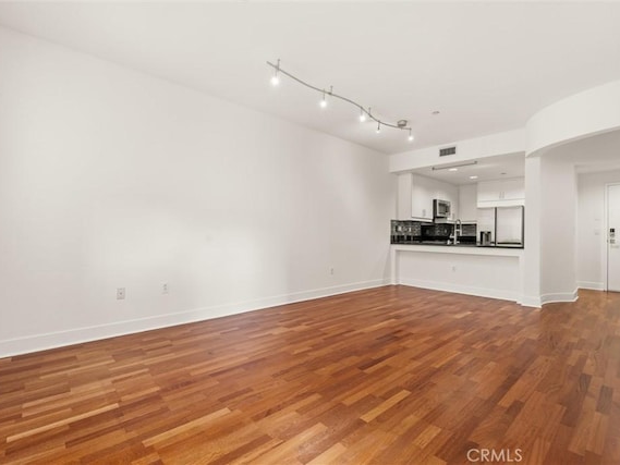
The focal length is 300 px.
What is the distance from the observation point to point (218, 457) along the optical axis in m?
1.49

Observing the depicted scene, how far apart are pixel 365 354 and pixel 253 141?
3108mm

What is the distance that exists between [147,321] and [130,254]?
2.54ft

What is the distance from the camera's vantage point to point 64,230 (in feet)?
9.20

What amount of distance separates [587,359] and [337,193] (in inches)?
151

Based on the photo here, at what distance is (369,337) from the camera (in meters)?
3.29

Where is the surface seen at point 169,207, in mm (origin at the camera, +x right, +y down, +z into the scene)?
(-1641, -291, 3487)

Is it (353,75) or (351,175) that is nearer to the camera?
(353,75)

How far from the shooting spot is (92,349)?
9.02 ft

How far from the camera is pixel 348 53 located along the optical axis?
9.59ft

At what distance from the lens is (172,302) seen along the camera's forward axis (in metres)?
3.50

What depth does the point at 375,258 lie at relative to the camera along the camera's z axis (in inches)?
250

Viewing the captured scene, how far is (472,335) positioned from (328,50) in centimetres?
329

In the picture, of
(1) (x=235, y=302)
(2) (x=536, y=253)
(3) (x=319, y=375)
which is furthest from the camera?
(2) (x=536, y=253)

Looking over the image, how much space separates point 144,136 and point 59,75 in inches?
33.6

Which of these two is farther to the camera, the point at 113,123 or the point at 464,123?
the point at 464,123

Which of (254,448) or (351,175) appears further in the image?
(351,175)

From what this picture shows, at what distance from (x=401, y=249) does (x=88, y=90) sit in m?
5.92

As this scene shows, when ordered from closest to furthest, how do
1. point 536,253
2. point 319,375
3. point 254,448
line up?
point 254,448 → point 319,375 → point 536,253

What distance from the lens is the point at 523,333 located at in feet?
11.5

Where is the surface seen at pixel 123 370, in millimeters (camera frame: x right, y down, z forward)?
(-1486, 1101, 2369)

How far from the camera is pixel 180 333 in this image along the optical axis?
3.23 metres

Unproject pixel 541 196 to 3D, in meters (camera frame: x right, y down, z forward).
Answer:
(3.55, -0.55, 4.84)
